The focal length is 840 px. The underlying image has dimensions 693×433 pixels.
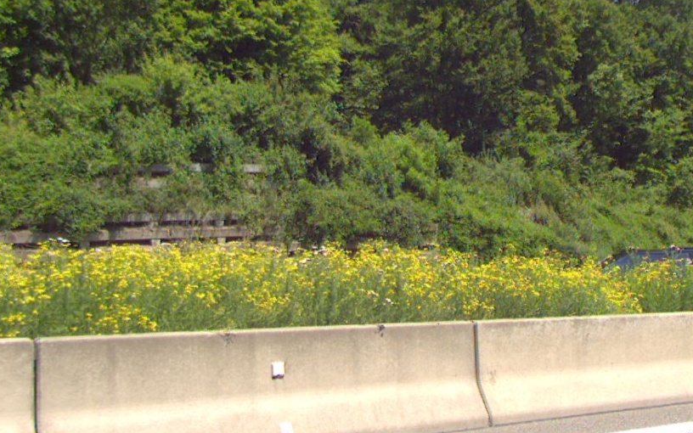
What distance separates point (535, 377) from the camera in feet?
23.9

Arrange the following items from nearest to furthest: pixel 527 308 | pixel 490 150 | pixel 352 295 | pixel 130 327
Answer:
pixel 130 327 < pixel 352 295 < pixel 527 308 < pixel 490 150

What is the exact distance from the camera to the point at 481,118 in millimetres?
43815

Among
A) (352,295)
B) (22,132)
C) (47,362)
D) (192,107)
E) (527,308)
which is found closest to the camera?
(47,362)

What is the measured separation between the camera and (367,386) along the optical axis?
6.40 m

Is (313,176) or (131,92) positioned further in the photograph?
(313,176)

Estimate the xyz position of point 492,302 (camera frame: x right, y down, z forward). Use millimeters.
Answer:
(1321, 758, 7548)

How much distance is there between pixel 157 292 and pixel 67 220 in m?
22.3

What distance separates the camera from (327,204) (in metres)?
32.2

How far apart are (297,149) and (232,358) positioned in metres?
26.9

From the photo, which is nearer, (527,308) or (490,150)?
(527,308)

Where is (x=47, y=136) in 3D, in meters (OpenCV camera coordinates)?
(-10.06, -2.57, 28.45)

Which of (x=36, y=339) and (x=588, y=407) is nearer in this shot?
(x=36, y=339)

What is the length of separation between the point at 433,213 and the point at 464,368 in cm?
2812

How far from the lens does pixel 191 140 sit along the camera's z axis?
1210 inches

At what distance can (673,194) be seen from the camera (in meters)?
51.0

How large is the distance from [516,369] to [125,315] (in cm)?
337

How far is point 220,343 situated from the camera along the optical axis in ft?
19.5

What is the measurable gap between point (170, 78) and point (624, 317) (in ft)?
83.2

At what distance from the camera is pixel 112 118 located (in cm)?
2965

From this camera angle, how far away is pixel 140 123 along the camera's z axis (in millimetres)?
29836

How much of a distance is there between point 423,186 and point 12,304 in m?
30.4

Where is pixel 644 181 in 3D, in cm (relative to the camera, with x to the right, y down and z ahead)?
(1727, -194, 4817)
